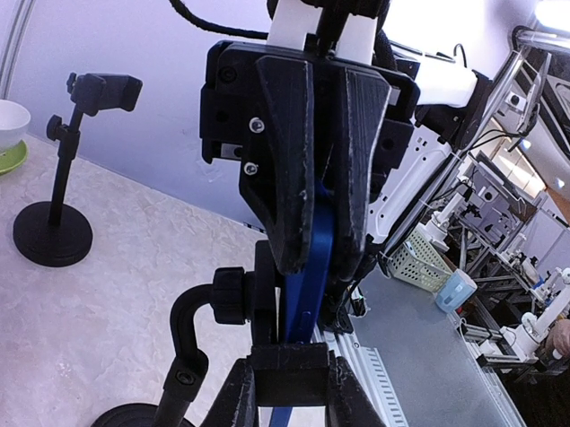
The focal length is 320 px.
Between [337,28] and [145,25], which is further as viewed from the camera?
[145,25]

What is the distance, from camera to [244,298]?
117mm

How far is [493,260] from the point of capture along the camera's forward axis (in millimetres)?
3290

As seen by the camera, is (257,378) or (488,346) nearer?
(257,378)

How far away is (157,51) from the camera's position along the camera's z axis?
0.511m

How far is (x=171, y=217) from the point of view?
525mm

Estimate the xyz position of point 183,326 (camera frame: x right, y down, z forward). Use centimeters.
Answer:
(-4.5, 5.0, 13.1)

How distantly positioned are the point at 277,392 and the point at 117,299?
0.321 meters

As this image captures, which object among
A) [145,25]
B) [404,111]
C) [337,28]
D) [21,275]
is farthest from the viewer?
[145,25]

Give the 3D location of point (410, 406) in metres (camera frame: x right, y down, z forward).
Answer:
(0.200, 0.308, 0.413)

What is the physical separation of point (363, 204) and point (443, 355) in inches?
27.08

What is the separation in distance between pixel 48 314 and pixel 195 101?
1.508ft

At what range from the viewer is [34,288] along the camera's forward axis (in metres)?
0.264

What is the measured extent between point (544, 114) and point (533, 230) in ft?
5.815

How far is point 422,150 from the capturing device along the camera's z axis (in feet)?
1.438

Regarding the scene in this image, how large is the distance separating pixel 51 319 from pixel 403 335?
0.604 m

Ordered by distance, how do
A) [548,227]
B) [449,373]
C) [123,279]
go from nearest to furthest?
[123,279] < [449,373] < [548,227]

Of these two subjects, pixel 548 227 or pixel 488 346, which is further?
pixel 548 227

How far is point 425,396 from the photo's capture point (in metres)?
0.449

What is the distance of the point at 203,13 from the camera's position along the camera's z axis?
48.8 cm

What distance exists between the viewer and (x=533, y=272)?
2.579m

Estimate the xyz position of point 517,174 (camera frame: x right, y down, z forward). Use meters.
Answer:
(3.421, -0.577, 3.779)

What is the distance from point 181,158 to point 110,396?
49.3 cm
